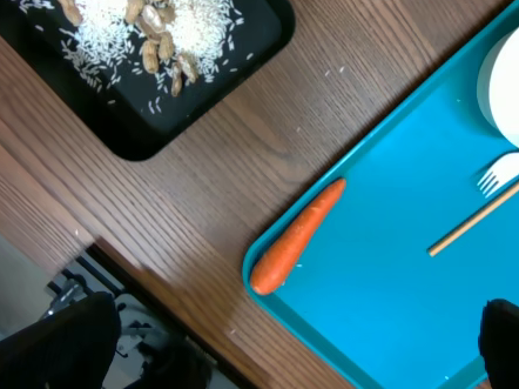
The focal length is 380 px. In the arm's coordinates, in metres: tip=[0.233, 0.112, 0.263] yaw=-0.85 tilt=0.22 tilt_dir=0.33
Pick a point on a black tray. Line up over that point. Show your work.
Black tray: pixel (136, 131)
Going straight down, the gripper lands at: (276, 141)
Offset right in the picture: about -0.125 m
Offset up in the picture: about 0.010 m
Picture right, in the arm's axes = (cos(yaw), sin(yaw)) = (cos(-0.85), sin(-0.85)) = (0.660, -0.751)
Picture up, in the arm's axes = (-sin(yaw), cos(yaw)) = (0.751, 0.660)
Move = offset right * picture right + offset up * picture up = -0.125 * (0.660, -0.751) + 0.010 * (0.751, 0.660) = (-0.075, 0.100) m
Goal = tip + move = (0.233, 0.112) + (-0.075, 0.100) = (0.158, 0.212) m
Length of the move = sqrt((-0.075)^2 + 0.100^2) = 0.125 m
Lined up before the move (within 0.02 m)? 0.125 >= 0.02, so no
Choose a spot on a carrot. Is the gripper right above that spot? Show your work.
Carrot: pixel (271, 270)
Going straight down, the gripper lands at: (276, 141)
Offset right in the picture: about -0.005 m
Offset up in the picture: about -0.118 m
Picture right, in the arm's axes = (cos(yaw), sin(yaw)) = (cos(-0.85), sin(-0.85)) = (0.660, -0.751)
Picture up, in the arm's axes = (-sin(yaw), cos(yaw)) = (0.751, 0.660)
Move = offset right * picture right + offset up * picture up = -0.005 * (0.660, -0.751) + (-0.118) * (0.751, 0.660) = (-0.092, -0.074) m
Goal = tip + move = (0.233, 0.112) + (-0.092, -0.074) = (0.141, 0.038) m
Length of the move = sqrt((-0.092)^2 + (-0.074)^2) = 0.118 m
Lined up (within 0.02 m)? 0.118 >= 0.02, so no
